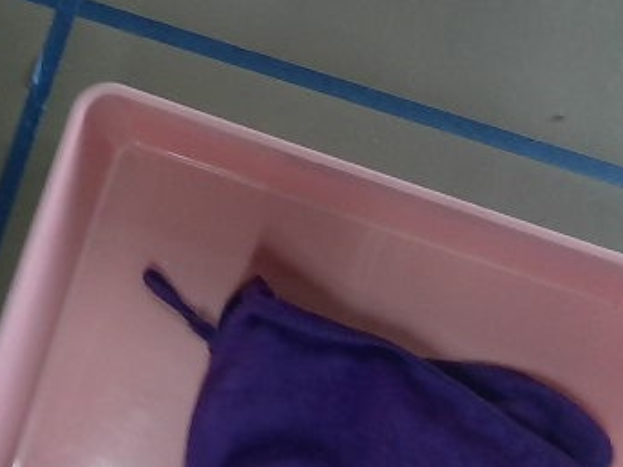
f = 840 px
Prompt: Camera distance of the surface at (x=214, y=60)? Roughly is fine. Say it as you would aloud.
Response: Forty-two centimetres

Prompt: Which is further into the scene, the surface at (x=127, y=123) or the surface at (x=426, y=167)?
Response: The surface at (x=426, y=167)

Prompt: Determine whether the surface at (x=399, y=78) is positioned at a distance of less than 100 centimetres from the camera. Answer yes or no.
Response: Yes

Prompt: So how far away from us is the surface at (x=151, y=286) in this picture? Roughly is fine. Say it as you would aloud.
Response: Forty-one centimetres

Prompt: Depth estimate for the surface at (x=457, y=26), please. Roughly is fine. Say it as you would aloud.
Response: Forty-five centimetres

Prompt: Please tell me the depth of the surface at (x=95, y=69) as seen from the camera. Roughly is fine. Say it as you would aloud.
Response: Forty-one centimetres

